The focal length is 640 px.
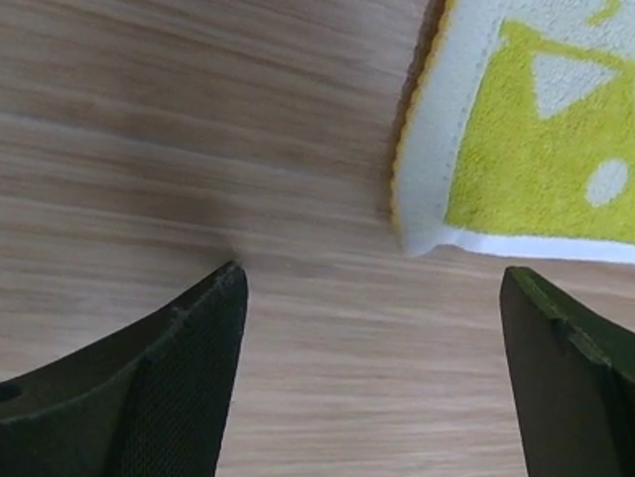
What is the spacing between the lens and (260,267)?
6.14 inches

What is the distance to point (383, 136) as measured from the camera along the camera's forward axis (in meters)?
0.145

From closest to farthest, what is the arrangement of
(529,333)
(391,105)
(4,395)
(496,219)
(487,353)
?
1. (4,395)
2. (529,333)
3. (391,105)
4. (496,219)
5. (487,353)

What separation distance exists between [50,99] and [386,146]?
0.070 meters

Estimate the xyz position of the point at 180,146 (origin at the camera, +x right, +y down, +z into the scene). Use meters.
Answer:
(-0.028, -0.019, 0.134)

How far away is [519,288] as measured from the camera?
122mm

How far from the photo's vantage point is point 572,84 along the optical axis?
0.491ft

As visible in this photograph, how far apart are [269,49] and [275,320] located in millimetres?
71

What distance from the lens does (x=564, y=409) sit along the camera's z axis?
9.4cm

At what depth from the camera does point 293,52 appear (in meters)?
0.129

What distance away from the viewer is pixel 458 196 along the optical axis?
15.8 cm

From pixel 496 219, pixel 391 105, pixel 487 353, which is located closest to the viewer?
pixel 391 105

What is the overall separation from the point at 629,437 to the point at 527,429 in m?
0.050

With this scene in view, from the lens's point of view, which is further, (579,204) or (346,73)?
(579,204)

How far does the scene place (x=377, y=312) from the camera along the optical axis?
6.85 inches

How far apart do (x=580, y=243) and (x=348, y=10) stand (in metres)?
0.100

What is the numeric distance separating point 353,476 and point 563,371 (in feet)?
0.431

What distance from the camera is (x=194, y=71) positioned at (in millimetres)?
126

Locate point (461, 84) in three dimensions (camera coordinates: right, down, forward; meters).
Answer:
(0.033, -0.035, 0.142)

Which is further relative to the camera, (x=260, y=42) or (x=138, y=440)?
(x=260, y=42)

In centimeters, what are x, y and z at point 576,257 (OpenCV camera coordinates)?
(7.7, 0.6, 18.1)

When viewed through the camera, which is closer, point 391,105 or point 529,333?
point 529,333

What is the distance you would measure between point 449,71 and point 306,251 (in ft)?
0.180
